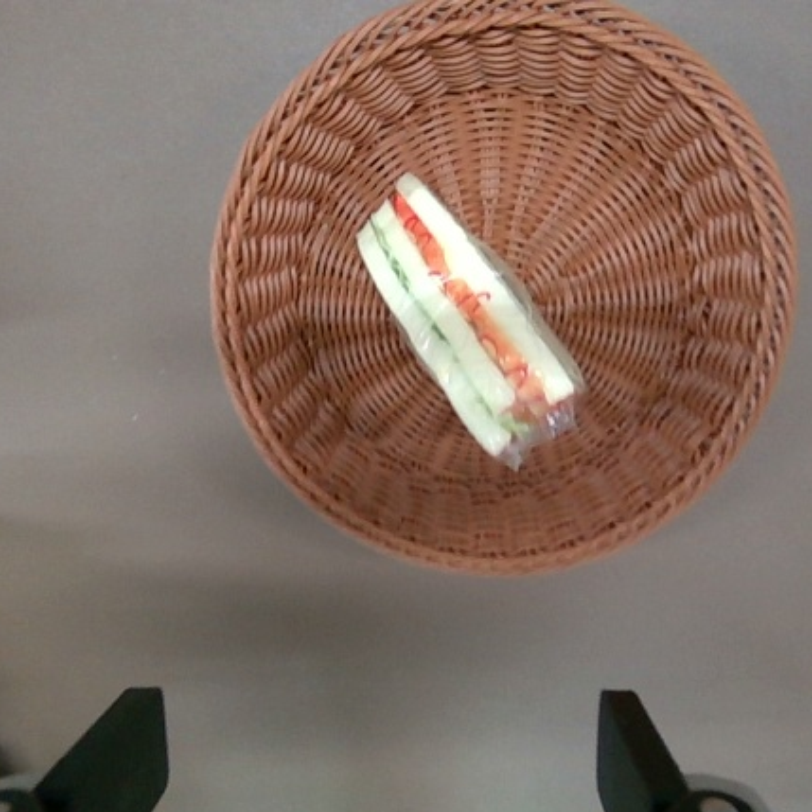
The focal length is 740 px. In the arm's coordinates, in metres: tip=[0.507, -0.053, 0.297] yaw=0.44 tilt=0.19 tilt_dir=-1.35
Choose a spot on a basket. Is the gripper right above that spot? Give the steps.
Basket: at (582, 141)
Going straight down, the gripper lands at: (438, 387)
Gap right in the image ~ 0.075 m
Gap up in the image ~ 0.131 m
Image right, in the arm's axes = (cos(yaw), sin(yaw)) = (cos(0.44), sin(0.44)) = (0.905, 0.426)
Image up, in the arm's axes = (-sin(yaw), cos(yaw)) = (-0.426, 0.905)
Move = gap right * image right + gap up * image up = 0.075 * (0.905, 0.426) + 0.131 * (-0.426, 0.905) = (0.012, 0.151) m
Target = tip + move = (0.507, -0.053) + (0.012, 0.151) = (0.519, 0.098) m
Length of the move = sqrt(0.012**2 + 0.151**2) = 0.151 m
Lined up (within 0.02 m)? 0.151 >= 0.02, so no
